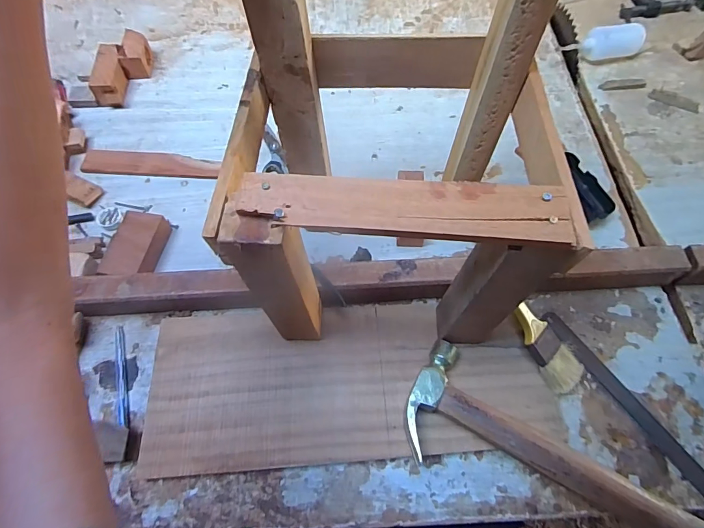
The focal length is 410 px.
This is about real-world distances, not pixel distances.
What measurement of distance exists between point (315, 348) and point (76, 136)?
0.472m

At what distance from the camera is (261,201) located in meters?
0.267

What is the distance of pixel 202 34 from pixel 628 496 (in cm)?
86.4

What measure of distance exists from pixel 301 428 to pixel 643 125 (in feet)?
2.156

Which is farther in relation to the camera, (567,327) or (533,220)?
(567,327)

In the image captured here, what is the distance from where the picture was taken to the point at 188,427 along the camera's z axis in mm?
421

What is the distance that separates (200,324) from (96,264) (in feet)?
0.516

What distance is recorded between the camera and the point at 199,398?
434mm

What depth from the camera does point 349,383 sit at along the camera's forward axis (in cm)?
43.8

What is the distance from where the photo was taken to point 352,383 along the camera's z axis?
43.9cm

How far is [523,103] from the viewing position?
351 millimetres

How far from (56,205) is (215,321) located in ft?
0.901

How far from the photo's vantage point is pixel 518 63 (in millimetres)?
333

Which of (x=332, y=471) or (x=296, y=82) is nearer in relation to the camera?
(x=296, y=82)

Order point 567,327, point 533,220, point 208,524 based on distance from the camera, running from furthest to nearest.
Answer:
1. point 567,327
2. point 208,524
3. point 533,220

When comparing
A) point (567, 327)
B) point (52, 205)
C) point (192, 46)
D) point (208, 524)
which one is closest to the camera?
point (52, 205)

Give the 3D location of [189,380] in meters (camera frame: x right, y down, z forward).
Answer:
(-0.177, 0.127, 0.441)

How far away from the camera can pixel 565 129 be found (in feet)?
2.008

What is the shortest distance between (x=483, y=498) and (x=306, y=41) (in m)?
0.456

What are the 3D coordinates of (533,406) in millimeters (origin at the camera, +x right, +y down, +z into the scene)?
(192, 151, 427)

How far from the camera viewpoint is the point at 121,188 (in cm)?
57.0

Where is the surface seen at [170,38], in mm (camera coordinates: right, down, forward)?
(-313, -389, 700)

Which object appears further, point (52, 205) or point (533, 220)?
point (533, 220)
